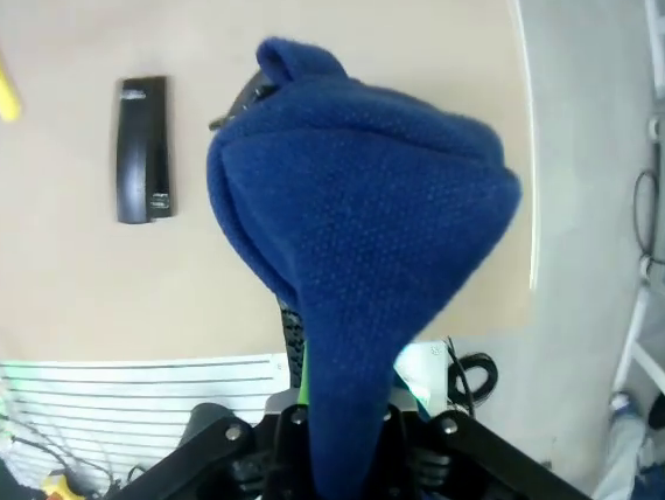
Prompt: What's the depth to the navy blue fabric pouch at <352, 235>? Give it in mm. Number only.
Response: 73

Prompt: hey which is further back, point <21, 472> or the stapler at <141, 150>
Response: point <21, 472>

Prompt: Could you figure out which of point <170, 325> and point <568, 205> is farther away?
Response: point <568, 205>

